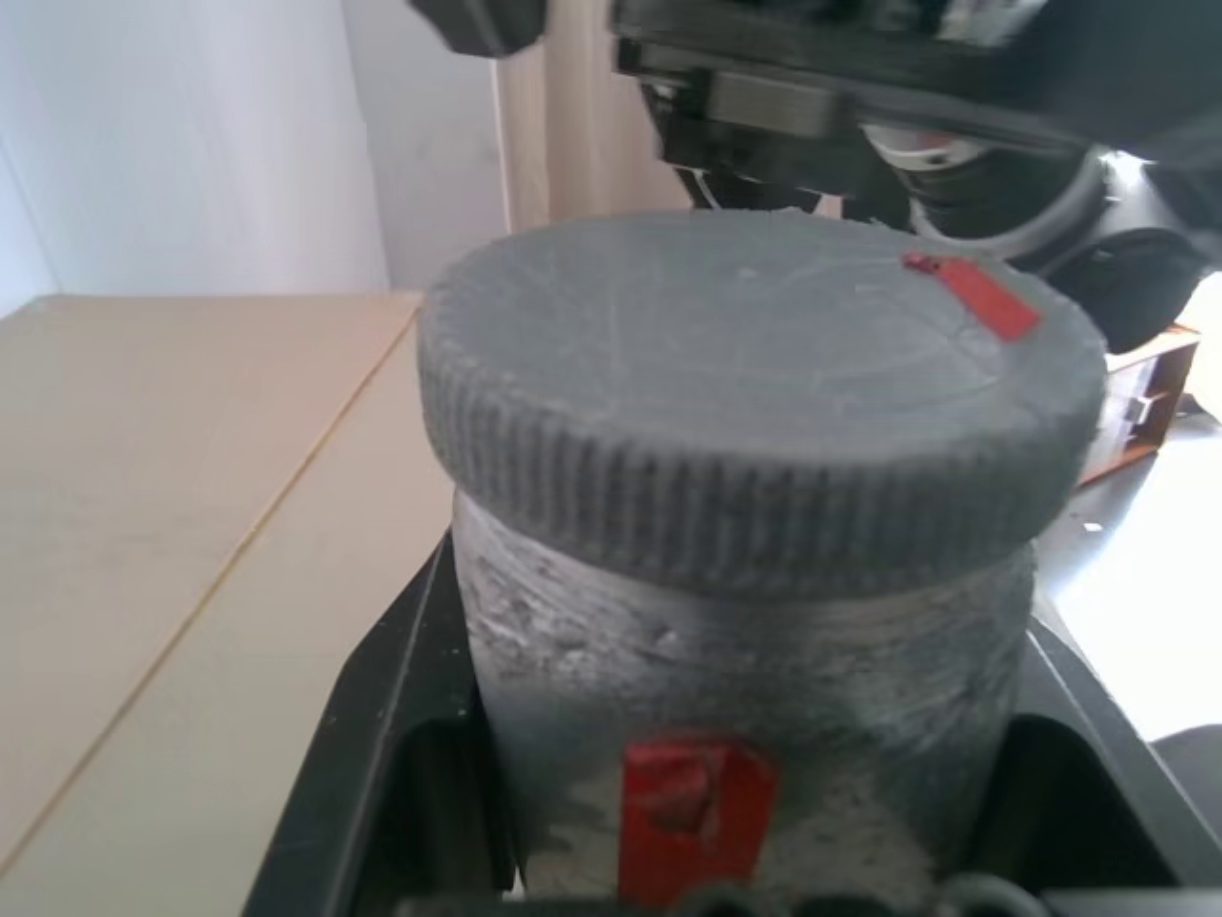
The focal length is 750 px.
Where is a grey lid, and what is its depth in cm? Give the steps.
Location: (711, 402)
Edge pixels: (425, 396), (1096, 411)
Span in the image = √((1096 − 425)² + (411 − 396)²) = 671 px
Real span ≈ 5.1 cm
Depth = focal length × real span / span in the image = 750 × 5.1 / 671 = 5.7 cm
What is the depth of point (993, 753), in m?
0.063
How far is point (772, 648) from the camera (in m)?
0.055
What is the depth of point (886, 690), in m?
0.056
